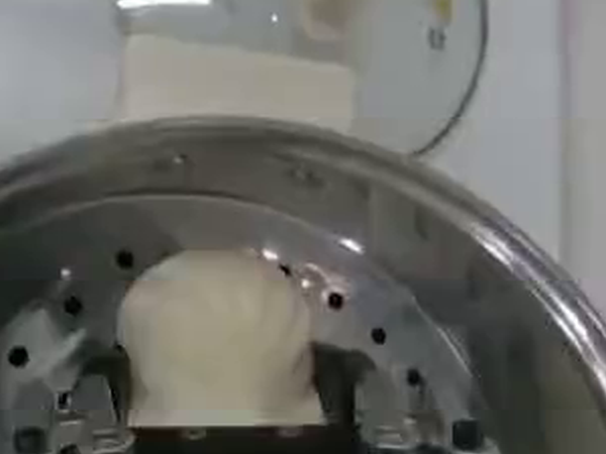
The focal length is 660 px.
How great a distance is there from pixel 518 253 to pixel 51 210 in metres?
0.148

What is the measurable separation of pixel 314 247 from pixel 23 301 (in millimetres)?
108

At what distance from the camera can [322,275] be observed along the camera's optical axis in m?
0.256

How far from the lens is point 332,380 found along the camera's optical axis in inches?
7.27

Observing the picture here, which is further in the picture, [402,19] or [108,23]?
[402,19]

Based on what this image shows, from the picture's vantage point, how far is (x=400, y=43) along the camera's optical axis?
0.477 m

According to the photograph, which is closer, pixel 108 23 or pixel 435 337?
pixel 435 337

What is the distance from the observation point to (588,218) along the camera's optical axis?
0.511 metres

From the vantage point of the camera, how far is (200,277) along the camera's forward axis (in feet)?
0.626

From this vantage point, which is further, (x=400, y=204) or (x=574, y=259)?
(x=574, y=259)

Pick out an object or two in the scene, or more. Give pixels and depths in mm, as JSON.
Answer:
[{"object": "bun", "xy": [215, 339], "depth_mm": 182}]

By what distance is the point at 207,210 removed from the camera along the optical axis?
0.785 feet

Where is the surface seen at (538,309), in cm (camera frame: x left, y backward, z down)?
(-7.1, -21.8, 2.5)

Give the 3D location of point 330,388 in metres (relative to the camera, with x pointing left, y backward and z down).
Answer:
(-0.007, -0.185, 0.044)

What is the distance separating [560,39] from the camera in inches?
21.72

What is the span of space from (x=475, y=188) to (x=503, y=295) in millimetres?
279

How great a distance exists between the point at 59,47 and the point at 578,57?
395 millimetres

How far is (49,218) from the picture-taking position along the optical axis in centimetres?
21.3
